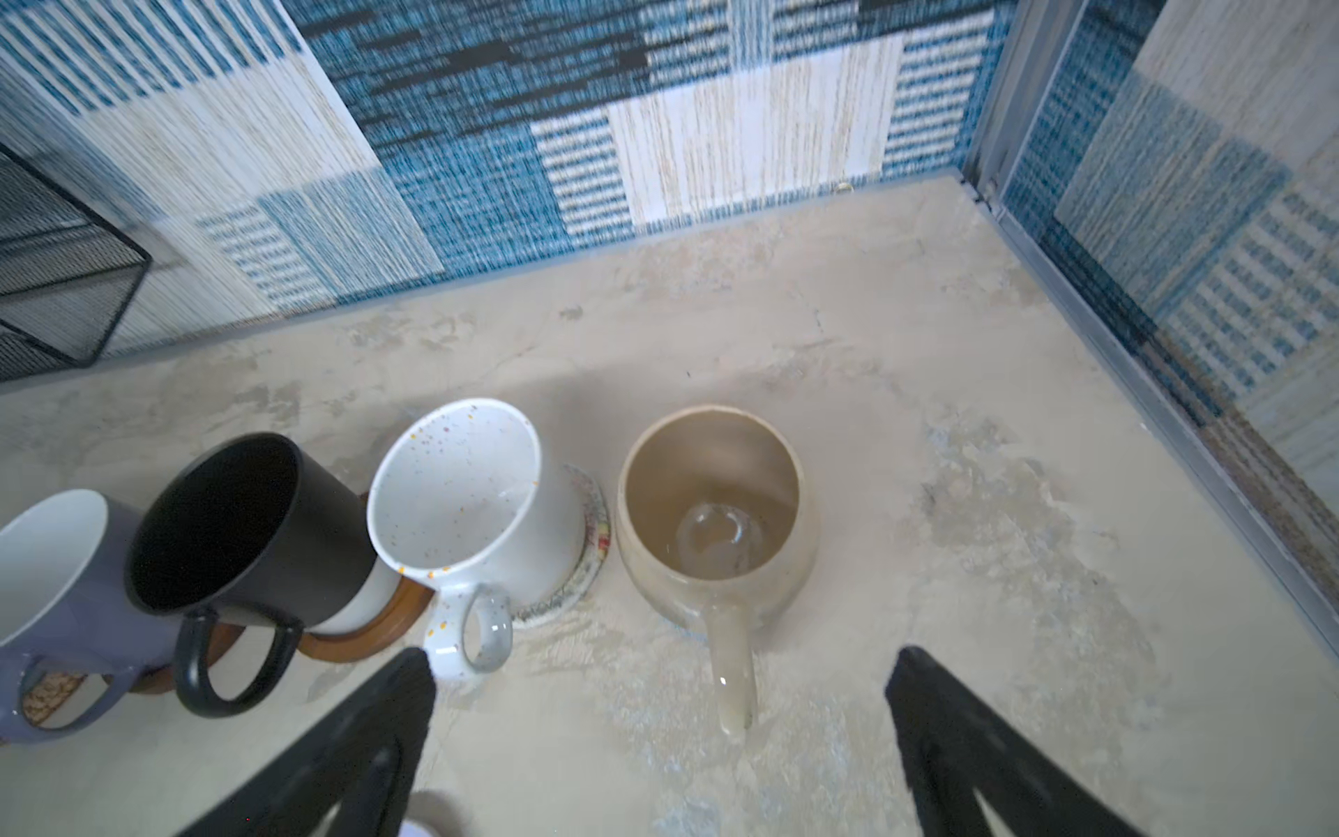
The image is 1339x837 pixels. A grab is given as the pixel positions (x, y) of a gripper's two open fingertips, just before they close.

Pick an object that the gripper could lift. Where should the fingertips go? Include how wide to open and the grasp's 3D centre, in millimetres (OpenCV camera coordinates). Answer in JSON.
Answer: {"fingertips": [[487, 539], [568, 585]], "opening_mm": 53, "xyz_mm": [-68, 70, 237]}

